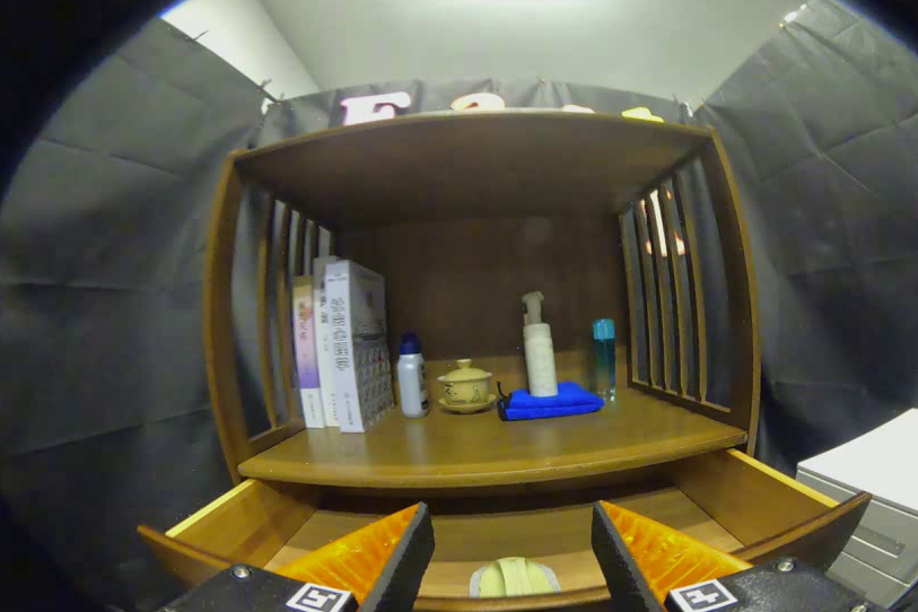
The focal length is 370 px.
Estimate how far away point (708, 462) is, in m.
0.355
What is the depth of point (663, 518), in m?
0.350
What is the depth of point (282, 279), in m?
0.410
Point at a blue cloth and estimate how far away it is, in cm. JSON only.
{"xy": [571, 402], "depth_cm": 49.0}
